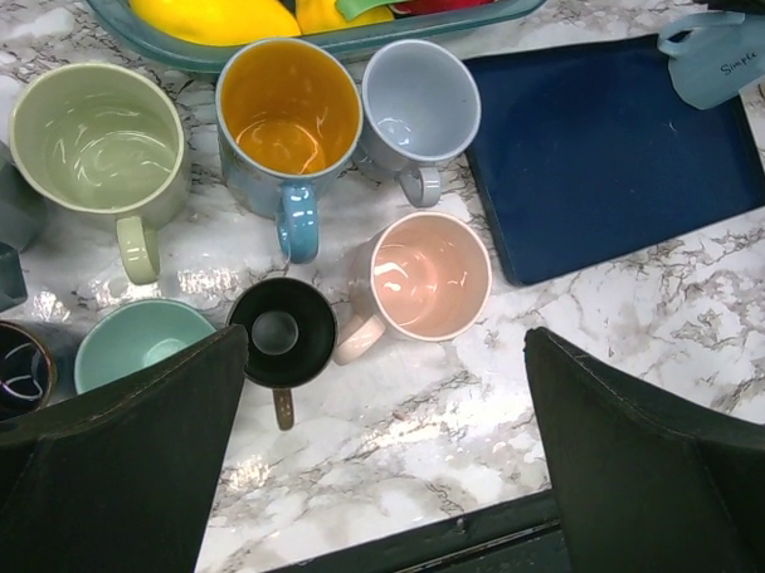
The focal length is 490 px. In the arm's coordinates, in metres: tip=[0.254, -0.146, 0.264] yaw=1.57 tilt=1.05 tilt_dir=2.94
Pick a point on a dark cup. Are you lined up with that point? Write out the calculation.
Dark cup: at (286, 316)
Going straight down, the gripper lands at: (296, 345)
Error right in the picture ≈ -0.007 m
Error up in the picture ≈ 0.023 m
Picture right, in the arm's axes = (cos(yaw), sin(yaw)) = (cos(1.57), sin(1.57)) = (0.001, 1.000)
Picture up, in the arm's axes = (-sin(yaw), cos(yaw)) = (-1.000, 0.001)
Move = error right × picture right + error up × picture up = -0.007 × (0.001, 1.000) + 0.023 × (-1.000, 0.001) = (-0.023, -0.007) m
New position = tip + move = (0.254, -0.146) + (-0.023, -0.007) = (0.231, -0.153) m
Distance to move = √((-0.023)² + (-0.007)²) = 0.024 m
Lined up (within 0.02 m)? 0.024 ≥ 0.02, so no
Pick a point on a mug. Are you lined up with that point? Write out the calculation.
Mug: at (96, 133)
Going straight down, the gripper lands at: (296, 345)
Error right in the picture ≈ -0.141 m
Error up in the picture ≈ 0.146 m
Picture right, in the arm's axes = (cos(yaw), sin(yaw)) = (cos(1.57), sin(1.57)) = (0.001, 1.000)
Picture up, in the arm's axes = (-sin(yaw), cos(yaw)) = (-1.000, 0.001)
Move = error right × picture right + error up × picture up = -0.141 × (0.001, 1.000) + 0.146 × (-1.000, 0.001) = (-0.146, -0.141) m
New position = tip + move = (0.254, -0.146) + (-0.146, -0.141) = (0.108, -0.287) m
Distance to move = √((-0.146)² + (-0.141)²) = 0.203 m
Lined up (within 0.02 m)? 0.203 ≥ 0.02, so no
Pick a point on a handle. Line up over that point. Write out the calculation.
Handle: at (135, 239)
Going straight down, the gripper lands at: (296, 345)
Error right in the picture ≈ -0.101 m
Error up in the picture ≈ 0.061 m
Picture right, in the arm's axes = (cos(yaw), sin(yaw)) = (cos(1.57), sin(1.57)) = (0.001, 1.000)
Picture up, in the arm's axes = (-sin(yaw), cos(yaw)) = (-1.000, 0.001)
Move = error right × picture right + error up × picture up = -0.101 × (0.001, 1.000) + 0.061 × (-1.000, 0.001) = (-0.061, -0.101) m
New position = tip + move = (0.254, -0.146) + (-0.061, -0.101) = (0.193, -0.247) m
Distance to move = √((-0.061)² + (-0.101)²) = 0.118 m
Lined up before the move (within 0.02 m)? 0.118 ≥ 0.02, so no
